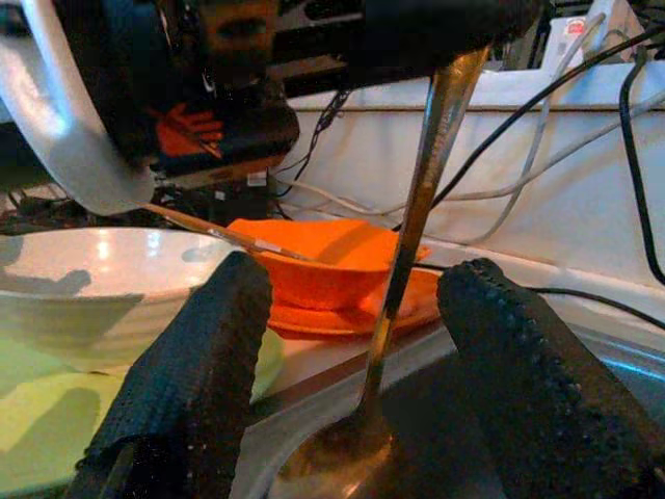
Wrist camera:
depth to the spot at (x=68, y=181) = 7 cm
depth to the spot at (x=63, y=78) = 7 cm
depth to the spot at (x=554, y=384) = 6 cm
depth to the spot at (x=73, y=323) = 19 cm
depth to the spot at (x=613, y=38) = 39 cm
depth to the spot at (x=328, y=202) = 65 cm
